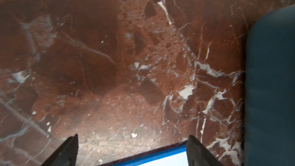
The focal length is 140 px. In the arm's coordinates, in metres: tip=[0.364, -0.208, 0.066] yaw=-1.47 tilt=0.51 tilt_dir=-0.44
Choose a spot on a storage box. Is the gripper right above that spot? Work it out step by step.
Storage box: at (279, 91)
Where the gripper would land: (115, 114)
Gap right in the picture ≈ 0.168 m
Gap up in the picture ≈ 0.021 m
Picture right, in the arm's axes = (cos(yaw), sin(yaw)) = (cos(-1.47), sin(-1.47)) = (0.101, -0.995)
Picture up, in the arm's axes = (-sin(yaw), cos(yaw)) = (0.995, 0.101)
Move = gap right · picture right + gap up · picture up = 0.168 · (0.101, -0.995) + 0.021 · (0.995, 0.101) = (0.038, -0.165) m
Target = tip + move = (0.364, -0.208) + (0.038, -0.165) = (0.402, -0.373) m
Distance to move = √(0.038² + (-0.165)²) = 0.169 m
Lined up (within 0.02 m)? 0.169 ≥ 0.02, so no
